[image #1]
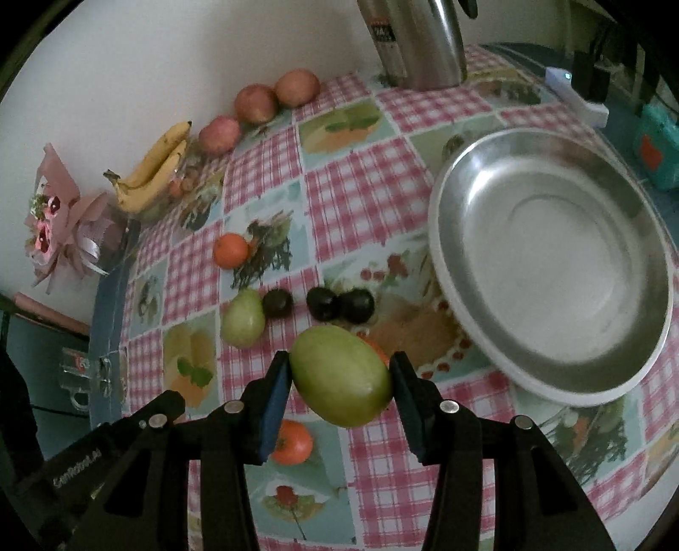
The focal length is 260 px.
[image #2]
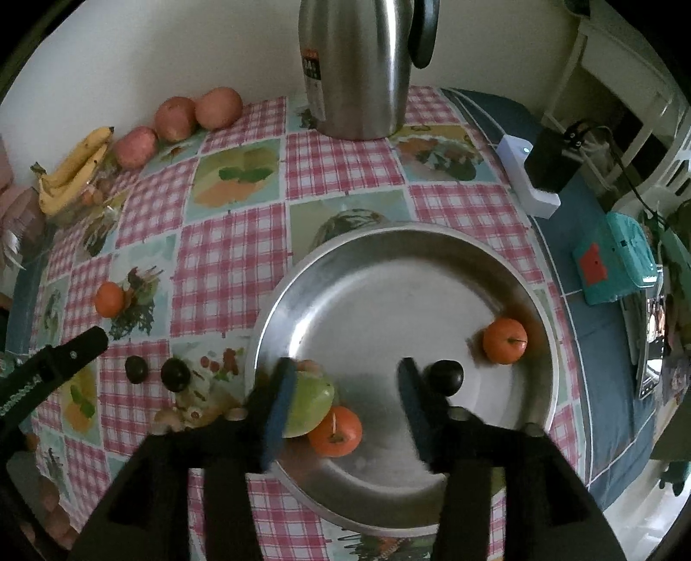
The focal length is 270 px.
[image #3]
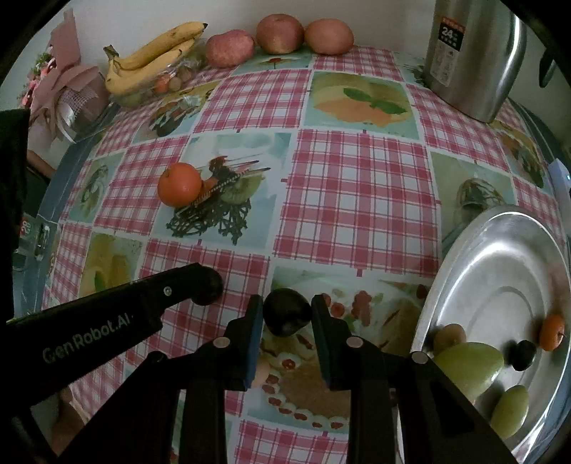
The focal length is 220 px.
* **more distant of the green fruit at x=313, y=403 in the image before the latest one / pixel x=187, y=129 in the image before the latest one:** pixel x=187, y=129 in the image before the latest one
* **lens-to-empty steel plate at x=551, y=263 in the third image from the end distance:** 15.2 cm
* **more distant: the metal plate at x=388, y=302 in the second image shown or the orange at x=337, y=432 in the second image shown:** the metal plate
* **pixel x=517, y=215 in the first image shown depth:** 17.3 cm
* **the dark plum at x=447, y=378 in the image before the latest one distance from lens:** 16.8 cm
